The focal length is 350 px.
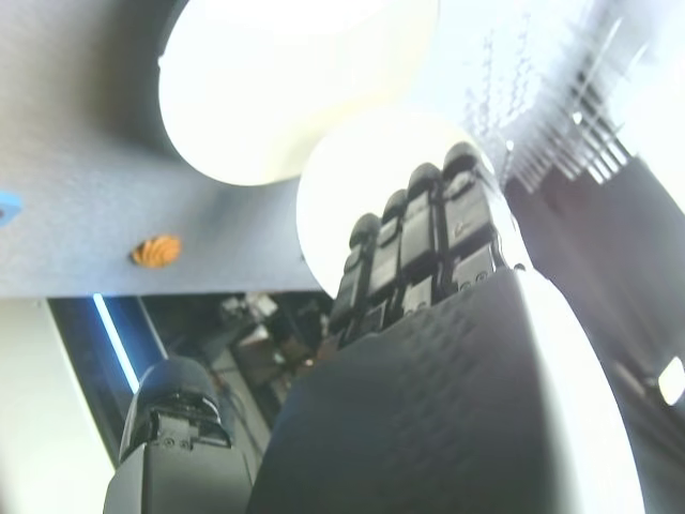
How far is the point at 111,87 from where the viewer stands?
181mm

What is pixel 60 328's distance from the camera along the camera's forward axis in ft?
1.650

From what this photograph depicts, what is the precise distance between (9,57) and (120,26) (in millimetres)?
47

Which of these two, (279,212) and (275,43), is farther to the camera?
(279,212)

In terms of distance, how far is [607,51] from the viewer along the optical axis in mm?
436

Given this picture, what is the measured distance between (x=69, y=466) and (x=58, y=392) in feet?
0.320

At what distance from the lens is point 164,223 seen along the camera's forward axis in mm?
304

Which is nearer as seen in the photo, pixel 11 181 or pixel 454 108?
pixel 11 181

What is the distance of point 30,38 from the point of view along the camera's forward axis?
0.143 m

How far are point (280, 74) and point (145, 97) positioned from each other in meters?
0.085

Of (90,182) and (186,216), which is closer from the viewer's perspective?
(90,182)

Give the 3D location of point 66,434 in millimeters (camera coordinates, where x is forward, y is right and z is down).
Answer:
(446, -388, 208)

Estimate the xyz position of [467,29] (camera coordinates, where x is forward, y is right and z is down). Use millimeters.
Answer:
(304, 87, -212)

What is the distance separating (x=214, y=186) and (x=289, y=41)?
135mm

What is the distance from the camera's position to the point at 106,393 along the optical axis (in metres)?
0.491

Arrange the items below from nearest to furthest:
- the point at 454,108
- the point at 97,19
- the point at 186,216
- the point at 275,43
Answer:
the point at 97,19, the point at 275,43, the point at 186,216, the point at 454,108

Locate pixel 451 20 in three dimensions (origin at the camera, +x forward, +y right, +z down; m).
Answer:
(0.284, 0.069, -0.205)

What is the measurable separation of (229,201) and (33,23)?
19.5cm

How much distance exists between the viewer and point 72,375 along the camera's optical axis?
0.482 meters

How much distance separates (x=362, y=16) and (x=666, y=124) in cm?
43.4

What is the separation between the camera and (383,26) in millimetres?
247

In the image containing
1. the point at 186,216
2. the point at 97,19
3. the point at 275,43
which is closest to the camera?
the point at 97,19

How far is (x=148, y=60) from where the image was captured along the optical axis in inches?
7.13
